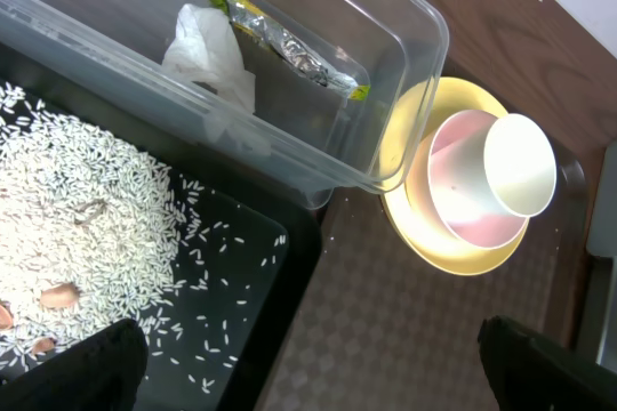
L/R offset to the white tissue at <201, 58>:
left: 7.4 cm
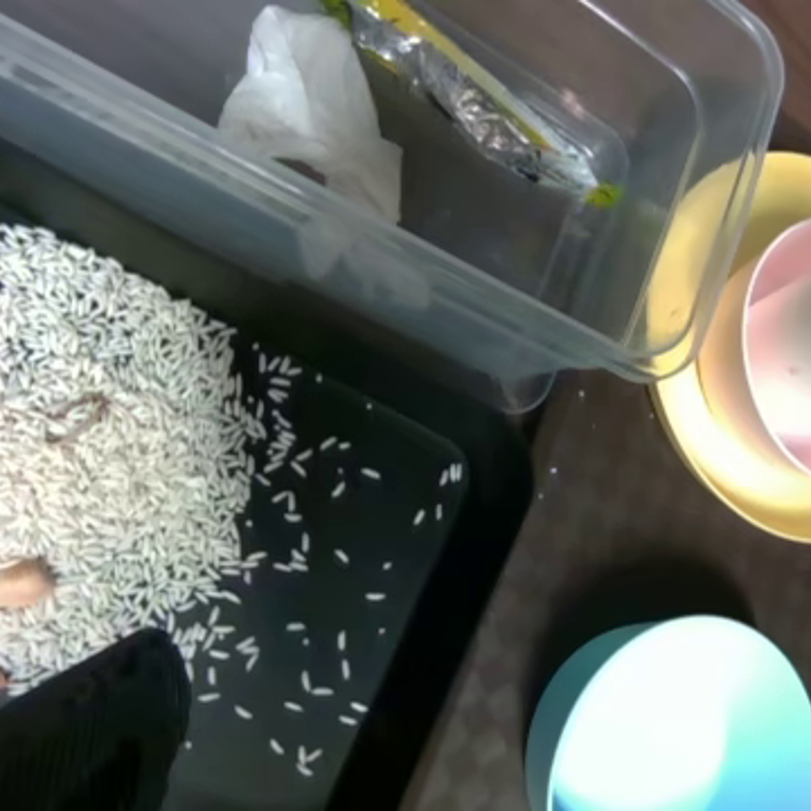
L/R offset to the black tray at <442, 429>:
left: 2.6 cm
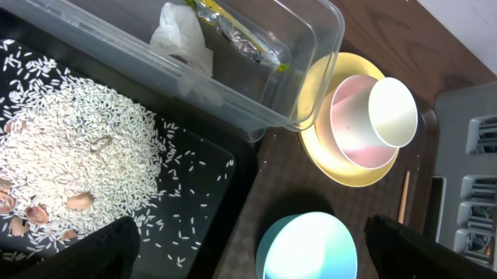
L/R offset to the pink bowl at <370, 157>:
right: 14.9 cm
